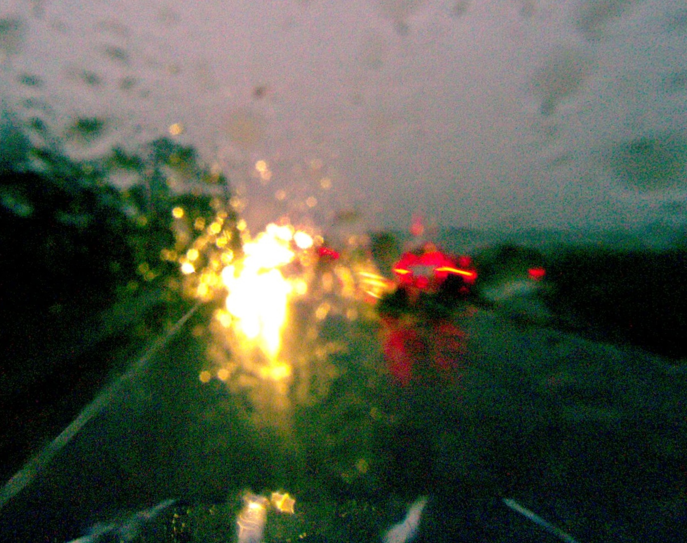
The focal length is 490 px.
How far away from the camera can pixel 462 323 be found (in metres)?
10.1

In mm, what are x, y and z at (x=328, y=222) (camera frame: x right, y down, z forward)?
(-113, -294, 2971)

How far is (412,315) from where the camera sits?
32.8ft

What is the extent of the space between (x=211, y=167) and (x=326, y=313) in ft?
156

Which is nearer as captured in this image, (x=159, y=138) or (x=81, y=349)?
(x=81, y=349)

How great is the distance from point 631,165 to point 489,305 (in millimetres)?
7819

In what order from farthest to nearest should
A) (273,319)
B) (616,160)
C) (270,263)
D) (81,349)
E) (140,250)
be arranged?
1. (140,250)
2. (270,263)
3. (273,319)
4. (81,349)
5. (616,160)

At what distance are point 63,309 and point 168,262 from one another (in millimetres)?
23432

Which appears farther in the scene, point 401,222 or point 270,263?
point 270,263

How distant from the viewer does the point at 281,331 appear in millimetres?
9530

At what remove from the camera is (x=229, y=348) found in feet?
26.2

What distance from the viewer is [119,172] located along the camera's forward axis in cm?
3688

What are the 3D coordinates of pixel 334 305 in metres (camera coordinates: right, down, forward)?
(-0.35, 0.93, 13.62)

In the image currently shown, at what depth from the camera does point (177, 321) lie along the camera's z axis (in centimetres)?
1107

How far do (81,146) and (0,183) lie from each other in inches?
745

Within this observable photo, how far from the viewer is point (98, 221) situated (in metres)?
20.8

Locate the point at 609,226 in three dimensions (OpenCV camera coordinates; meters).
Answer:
(1.20, -0.22, 2.56)

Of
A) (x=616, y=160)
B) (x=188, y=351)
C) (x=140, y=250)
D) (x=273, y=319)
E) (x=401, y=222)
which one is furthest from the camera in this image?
(x=140, y=250)

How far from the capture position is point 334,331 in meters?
9.68

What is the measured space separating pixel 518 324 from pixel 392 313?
272cm

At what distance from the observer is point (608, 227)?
2.47 metres

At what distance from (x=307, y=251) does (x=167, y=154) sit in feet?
83.9

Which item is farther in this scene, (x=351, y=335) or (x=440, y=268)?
(x=440, y=268)
